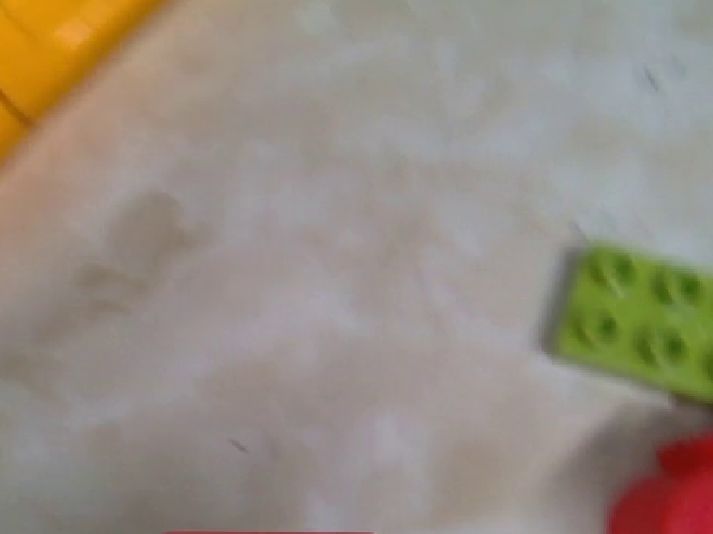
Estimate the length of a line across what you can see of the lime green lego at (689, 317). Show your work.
Actual span ≈ 3.1 cm
Endpoints: (669, 389), (703, 272)
Span in the image = √((703 - 669)² + (389 - 272)²) = 122 px
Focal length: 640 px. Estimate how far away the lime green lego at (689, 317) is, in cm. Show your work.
Depth = focal length · actual span / span in the image = 640 · 3.1 / 122 = 16.3 cm
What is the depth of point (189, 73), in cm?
20.7
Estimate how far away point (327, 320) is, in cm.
18.2
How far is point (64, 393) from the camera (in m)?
0.188
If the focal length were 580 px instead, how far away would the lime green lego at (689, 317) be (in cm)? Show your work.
Depth = focal length · actual span / span in the image = 580 · 3.1 / 122 = 14.7 cm
